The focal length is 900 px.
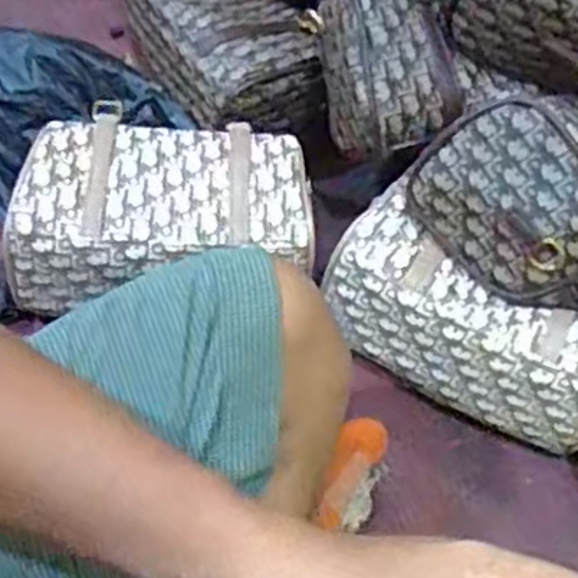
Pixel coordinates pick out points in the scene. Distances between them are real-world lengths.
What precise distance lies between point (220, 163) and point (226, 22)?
0.615 ft

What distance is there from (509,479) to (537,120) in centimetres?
27.7

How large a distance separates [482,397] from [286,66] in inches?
12.40

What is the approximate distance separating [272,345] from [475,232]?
228 mm

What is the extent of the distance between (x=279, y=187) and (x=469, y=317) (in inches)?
6.65

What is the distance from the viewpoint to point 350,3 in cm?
68.5

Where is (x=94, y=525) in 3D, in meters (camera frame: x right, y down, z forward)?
(-0.077, 0.093, 0.346)

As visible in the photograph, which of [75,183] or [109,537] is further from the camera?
[75,183]

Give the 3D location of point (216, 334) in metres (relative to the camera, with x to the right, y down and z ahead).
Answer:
(-0.040, 0.025, 0.490)

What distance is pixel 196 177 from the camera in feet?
2.25

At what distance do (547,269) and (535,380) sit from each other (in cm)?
7.8

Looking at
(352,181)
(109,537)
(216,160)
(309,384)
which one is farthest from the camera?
(352,181)

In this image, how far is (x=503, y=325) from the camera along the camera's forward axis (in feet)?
2.13

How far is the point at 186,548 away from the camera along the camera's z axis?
339 mm

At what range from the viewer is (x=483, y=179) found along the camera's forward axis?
2.097ft

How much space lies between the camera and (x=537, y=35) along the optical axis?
0.65 metres

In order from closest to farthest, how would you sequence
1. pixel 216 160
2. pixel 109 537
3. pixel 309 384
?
pixel 109 537, pixel 309 384, pixel 216 160

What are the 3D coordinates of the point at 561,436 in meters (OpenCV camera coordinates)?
(0.201, 0.109, 0.675)

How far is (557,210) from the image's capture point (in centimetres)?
62.3

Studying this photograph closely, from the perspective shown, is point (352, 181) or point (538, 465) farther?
point (352, 181)

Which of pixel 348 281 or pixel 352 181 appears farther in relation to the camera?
pixel 352 181

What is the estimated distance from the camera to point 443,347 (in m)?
0.66

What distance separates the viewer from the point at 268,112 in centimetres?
78.5
